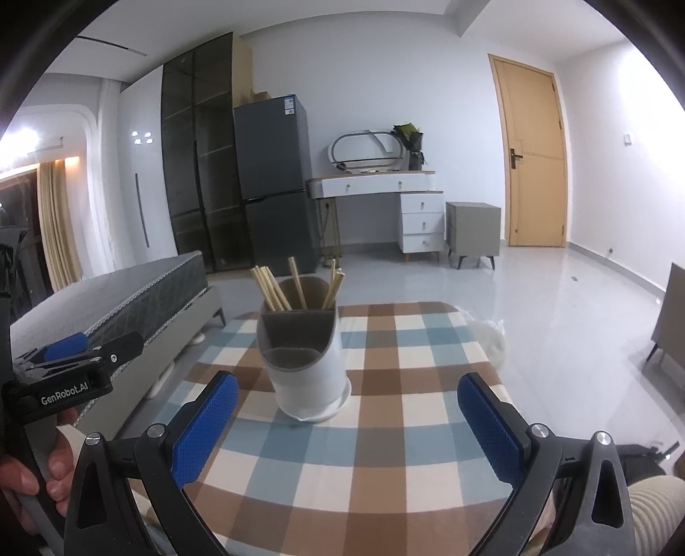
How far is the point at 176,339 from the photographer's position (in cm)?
91.6

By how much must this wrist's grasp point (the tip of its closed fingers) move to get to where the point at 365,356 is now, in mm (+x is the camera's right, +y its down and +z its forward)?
(30, 74, 354)

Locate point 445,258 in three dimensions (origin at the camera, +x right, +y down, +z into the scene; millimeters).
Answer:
(815, -323, 2114)

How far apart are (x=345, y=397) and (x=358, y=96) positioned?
8.147ft

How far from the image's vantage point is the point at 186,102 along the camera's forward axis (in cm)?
150.1

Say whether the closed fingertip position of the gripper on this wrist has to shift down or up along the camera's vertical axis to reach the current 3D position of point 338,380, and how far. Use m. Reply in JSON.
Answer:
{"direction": "down", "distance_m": 0.075}

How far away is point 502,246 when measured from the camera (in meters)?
2.405

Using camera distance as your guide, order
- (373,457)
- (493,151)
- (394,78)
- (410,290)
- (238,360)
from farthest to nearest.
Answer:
(493,151) > (394,78) > (410,290) > (238,360) > (373,457)

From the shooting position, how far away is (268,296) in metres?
0.358

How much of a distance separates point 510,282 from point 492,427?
1849mm

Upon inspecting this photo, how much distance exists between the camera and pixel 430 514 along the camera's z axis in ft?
0.660

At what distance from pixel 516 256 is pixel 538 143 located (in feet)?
4.463

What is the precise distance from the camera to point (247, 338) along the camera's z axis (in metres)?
0.577

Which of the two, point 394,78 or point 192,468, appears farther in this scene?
point 394,78

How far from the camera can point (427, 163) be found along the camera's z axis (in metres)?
2.112

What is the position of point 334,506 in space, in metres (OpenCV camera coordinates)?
(-0.017, 0.231, 0.224)

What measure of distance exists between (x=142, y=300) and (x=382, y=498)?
3.212ft

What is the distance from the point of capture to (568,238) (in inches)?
89.85

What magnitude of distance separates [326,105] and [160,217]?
1850 millimetres

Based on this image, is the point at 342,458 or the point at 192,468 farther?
the point at 342,458

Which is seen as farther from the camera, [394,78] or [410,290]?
[394,78]

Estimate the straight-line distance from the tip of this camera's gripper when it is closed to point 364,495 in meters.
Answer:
0.216

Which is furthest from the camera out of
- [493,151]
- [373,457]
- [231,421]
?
[493,151]

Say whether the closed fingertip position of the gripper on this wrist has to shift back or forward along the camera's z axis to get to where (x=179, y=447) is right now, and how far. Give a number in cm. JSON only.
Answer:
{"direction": "back", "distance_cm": 7.1}

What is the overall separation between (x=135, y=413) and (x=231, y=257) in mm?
1612

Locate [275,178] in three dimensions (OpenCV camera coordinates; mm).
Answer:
(-533, -865, 1727)

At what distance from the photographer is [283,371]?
0.302 m
